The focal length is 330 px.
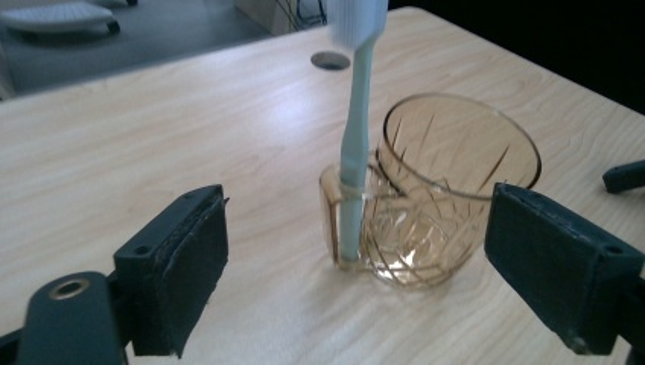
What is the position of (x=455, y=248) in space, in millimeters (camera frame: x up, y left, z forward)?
(-35, -70, 175)

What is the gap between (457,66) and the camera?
0.427m

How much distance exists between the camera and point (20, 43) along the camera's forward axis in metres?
1.498

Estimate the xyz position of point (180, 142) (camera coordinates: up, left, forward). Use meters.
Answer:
(0.036, 0.125, 0.289)

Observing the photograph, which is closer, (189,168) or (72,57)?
(189,168)

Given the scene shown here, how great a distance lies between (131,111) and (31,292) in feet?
0.581

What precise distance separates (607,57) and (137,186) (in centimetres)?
105.3

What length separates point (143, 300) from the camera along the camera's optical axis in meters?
0.063

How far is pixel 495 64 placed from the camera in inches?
17.22

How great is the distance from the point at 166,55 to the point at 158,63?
7.1cm

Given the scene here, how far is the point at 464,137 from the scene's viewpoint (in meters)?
0.197

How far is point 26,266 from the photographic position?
204mm

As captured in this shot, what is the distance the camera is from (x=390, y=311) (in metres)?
0.203

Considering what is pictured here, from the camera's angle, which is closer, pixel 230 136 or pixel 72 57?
pixel 230 136

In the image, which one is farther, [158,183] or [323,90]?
[323,90]

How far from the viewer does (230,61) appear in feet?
1.279

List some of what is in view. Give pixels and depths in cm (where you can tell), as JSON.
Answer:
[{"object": "amber cut-glass mug", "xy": [448, 189]}, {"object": "pale green toothbrush", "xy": [355, 143], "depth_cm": 14.1}]

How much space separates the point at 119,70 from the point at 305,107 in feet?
4.710
